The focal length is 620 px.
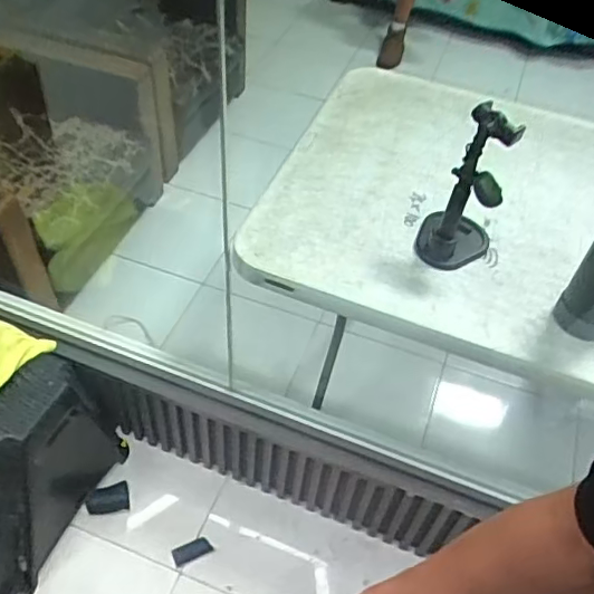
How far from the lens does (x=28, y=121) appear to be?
1.827 meters

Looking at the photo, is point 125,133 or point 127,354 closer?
point 127,354

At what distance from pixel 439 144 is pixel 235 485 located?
36.12 inches

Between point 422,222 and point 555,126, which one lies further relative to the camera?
point 555,126

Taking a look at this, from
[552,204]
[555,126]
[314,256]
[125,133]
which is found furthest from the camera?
[125,133]

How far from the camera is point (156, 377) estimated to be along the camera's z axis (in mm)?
1378

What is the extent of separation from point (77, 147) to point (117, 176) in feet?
0.493

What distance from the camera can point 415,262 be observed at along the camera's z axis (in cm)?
107.5

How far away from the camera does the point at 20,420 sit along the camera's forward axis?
1.173 meters

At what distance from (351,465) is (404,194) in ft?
1.822

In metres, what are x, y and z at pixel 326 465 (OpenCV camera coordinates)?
(0.061, 0.348, 1.288)

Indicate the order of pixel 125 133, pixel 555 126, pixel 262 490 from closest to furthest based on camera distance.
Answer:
pixel 555 126, pixel 262 490, pixel 125 133

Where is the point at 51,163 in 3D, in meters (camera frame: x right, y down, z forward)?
(-0.686, -0.374, 1.742)

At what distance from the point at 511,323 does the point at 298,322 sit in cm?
89.3

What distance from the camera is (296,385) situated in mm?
1606

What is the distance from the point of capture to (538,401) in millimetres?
1674

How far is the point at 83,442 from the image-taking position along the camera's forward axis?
4.778 feet

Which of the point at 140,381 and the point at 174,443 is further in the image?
the point at 174,443

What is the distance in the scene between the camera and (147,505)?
4.852 feet

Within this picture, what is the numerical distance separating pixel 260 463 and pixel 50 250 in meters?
0.741

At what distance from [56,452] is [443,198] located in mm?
1017

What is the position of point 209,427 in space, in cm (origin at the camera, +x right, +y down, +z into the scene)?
(-19.8, 29.4, 140.6)

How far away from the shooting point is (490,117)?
898mm
